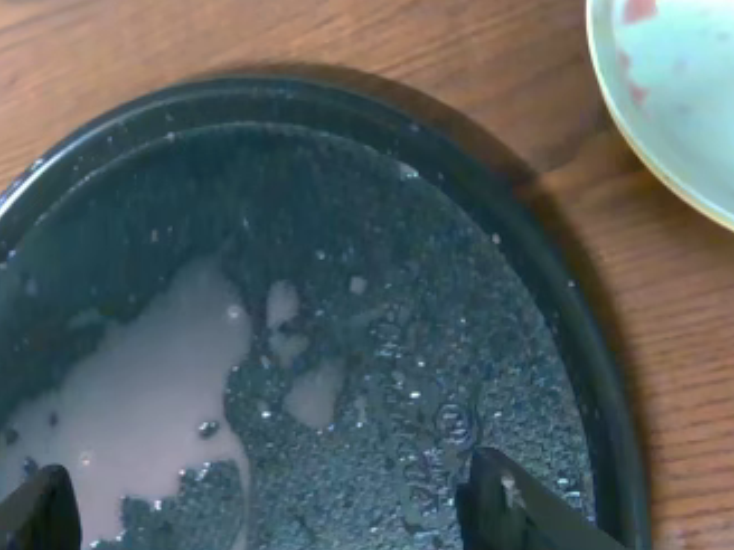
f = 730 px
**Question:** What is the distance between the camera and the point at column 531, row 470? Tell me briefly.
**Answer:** It's roughly 270mm from the lens.

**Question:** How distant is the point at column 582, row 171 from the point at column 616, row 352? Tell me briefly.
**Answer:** It's about 69mm.

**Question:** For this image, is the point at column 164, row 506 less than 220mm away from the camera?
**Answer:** nope

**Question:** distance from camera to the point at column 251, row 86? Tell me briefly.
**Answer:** The depth is 328mm.

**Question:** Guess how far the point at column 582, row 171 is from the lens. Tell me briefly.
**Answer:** Depth: 290mm.

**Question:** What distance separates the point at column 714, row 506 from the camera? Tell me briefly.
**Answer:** The point at column 714, row 506 sits about 255mm away.

